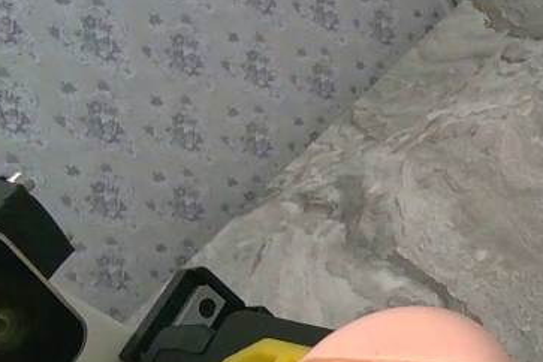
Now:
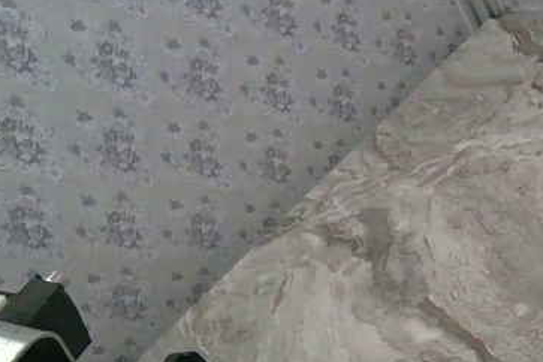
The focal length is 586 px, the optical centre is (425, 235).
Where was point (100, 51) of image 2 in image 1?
[84, 24]
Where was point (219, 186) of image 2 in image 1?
[201, 159]
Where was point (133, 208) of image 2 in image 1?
[117, 179]
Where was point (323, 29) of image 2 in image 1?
[302, 8]
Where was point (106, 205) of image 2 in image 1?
[91, 175]
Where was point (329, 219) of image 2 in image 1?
[307, 187]
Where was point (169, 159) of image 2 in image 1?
[152, 132]
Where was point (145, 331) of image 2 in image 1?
[130, 300]
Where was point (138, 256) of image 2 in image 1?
[122, 226]
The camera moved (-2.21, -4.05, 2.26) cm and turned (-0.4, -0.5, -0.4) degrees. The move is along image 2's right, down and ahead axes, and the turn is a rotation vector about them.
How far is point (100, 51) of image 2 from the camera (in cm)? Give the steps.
Match in image 1: (84, 24)
Lens distortion: small
Corrected for the turn = (84, 24) rotated by (0.4, 0.5, 0.4) degrees = (91, 18)
Shift in y = 18 - 51 = -33 px
Pixels from centre = 18 - 235 = -217 px
Depth = (focal length * move down - pixels from centre * move ahead) / shift = (586 * (-4.05) - (-217) * 2.26) / (-33) = (-2373.3 - (-490.42)) / (-33) = -1882.88 / (-33) = 57.1 cm
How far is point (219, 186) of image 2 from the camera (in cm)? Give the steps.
Match in image 1: (201, 159)
Lens distortion: small
Corrected for the turn = (201, 159) rotated by (0.4, 0.5, 0.4) degrees = (207, 154)
Shift in y = 154 - 186 = -32 px
Pixels from centre = 154 - 235 = -81 px
Depth = (focal length * move down - pixels from centre * move ahead) / shift = (586 * (-4.05) - (-81) * 2.26) / (-32) = (-2373.3 - (-183.06)) / (-32) = -2190.24 / (-32) = 68.4 cm
